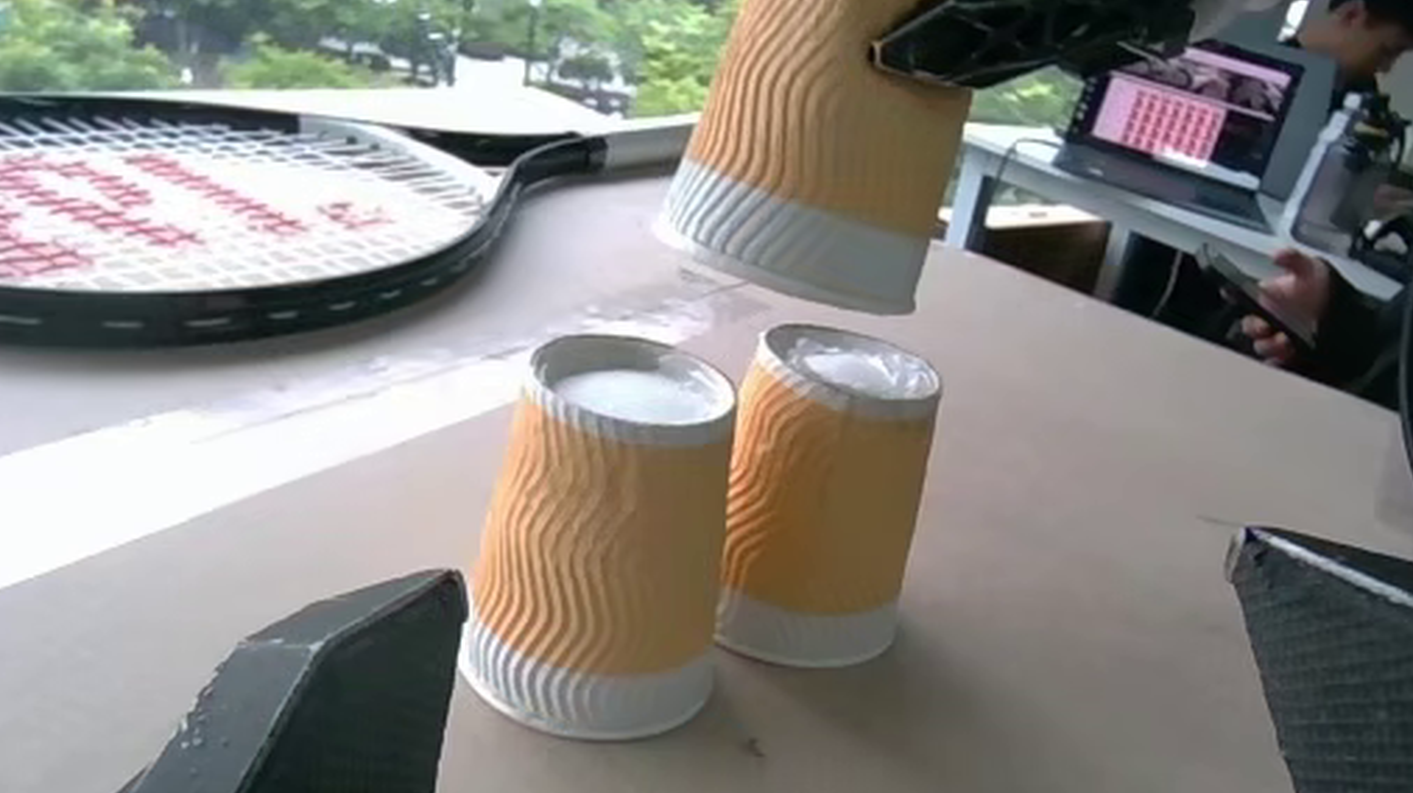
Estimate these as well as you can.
The camera sees the standing cups near (596,537) at a depth of 256 millimeters.
The physical width of the standing cups near (596,537) comes out to 59 millimeters.
From one end to the other, the standing cups near (596,537) is roughly 102 millimeters.
